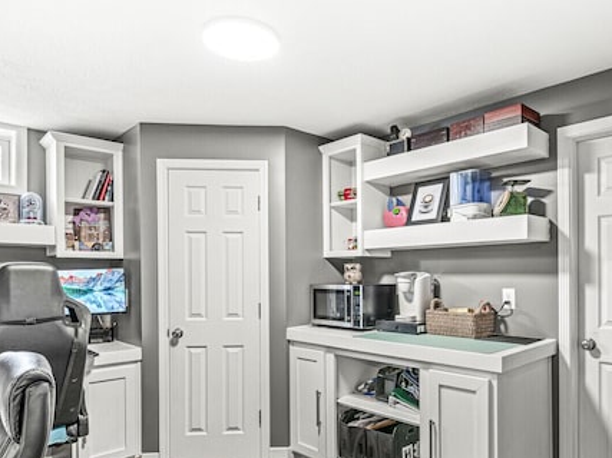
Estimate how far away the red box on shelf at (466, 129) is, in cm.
281.6
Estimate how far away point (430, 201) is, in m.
3.162
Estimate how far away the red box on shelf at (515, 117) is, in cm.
263.5
